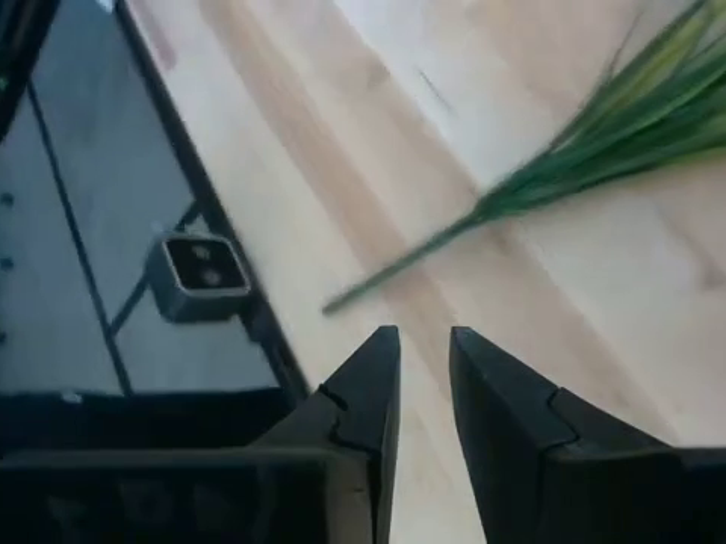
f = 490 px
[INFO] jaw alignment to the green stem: 2.5 centimetres right / 0.2 centimetres up
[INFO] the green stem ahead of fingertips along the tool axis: 10.7 centimetres
